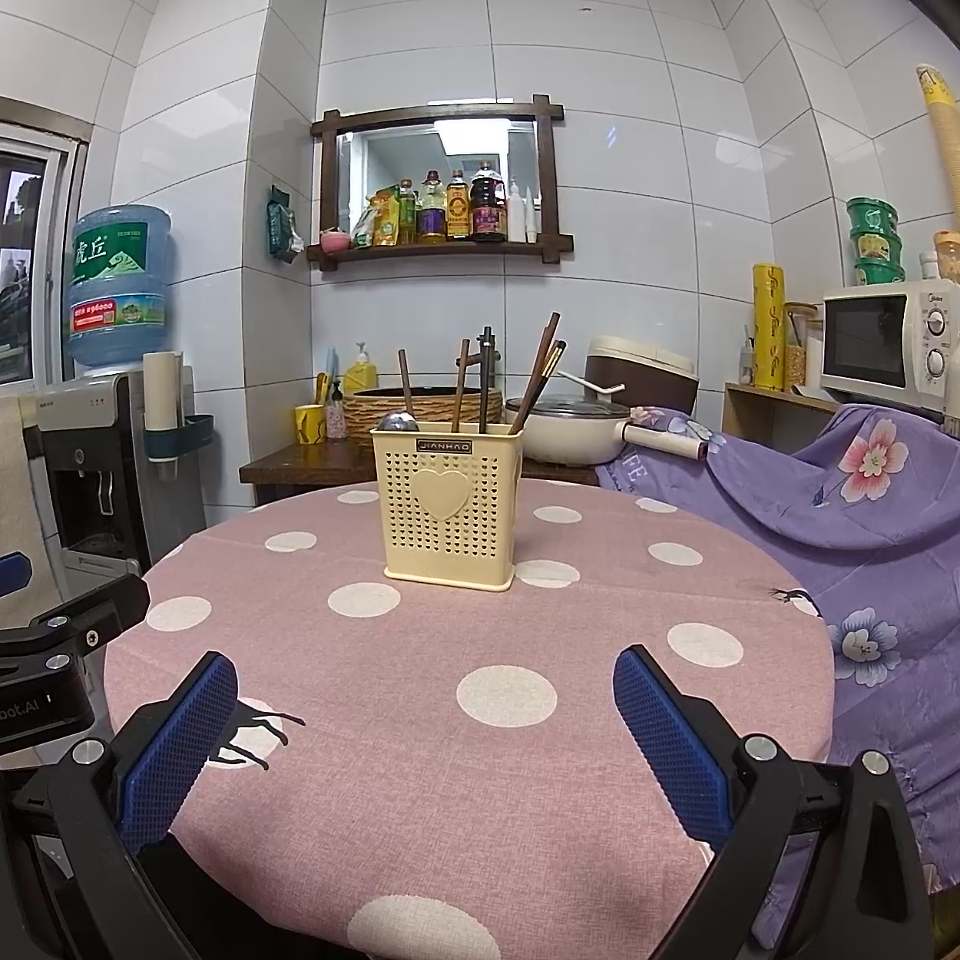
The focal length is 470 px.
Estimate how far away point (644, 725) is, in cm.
9.1
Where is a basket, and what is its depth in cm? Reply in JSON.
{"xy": [446, 487], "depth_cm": 44.0}
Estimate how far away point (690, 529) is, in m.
0.602
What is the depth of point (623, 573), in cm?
48.6
